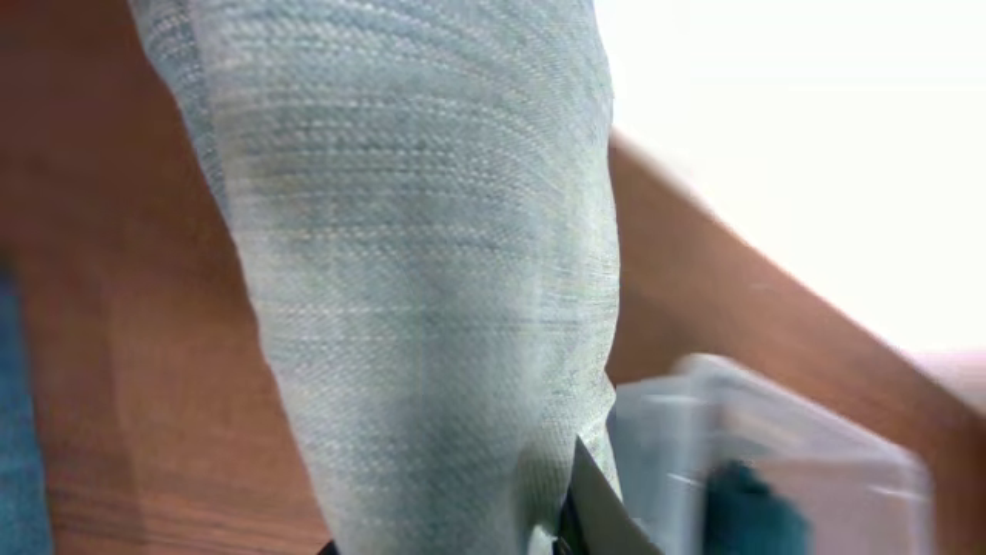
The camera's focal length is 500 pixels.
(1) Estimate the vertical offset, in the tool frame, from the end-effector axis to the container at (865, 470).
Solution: 24.6 cm down.
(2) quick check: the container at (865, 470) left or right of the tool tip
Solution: Right.
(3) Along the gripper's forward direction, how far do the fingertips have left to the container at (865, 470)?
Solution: 22.4 cm.
